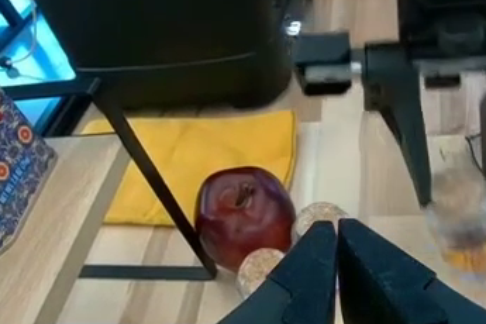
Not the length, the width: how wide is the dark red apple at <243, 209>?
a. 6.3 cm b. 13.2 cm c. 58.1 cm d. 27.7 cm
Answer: a.
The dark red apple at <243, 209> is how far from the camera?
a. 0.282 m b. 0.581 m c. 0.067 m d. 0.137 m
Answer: a.
